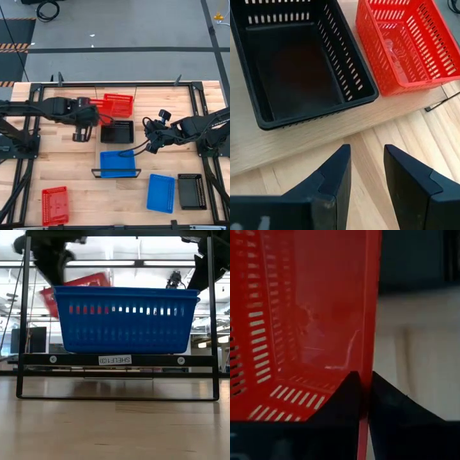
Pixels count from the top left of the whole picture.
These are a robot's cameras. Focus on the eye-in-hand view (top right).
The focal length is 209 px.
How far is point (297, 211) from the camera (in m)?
0.036
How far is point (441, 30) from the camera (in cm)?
28.7
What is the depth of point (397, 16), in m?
0.329
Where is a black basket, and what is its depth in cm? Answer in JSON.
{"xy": [294, 64], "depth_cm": 25.4}
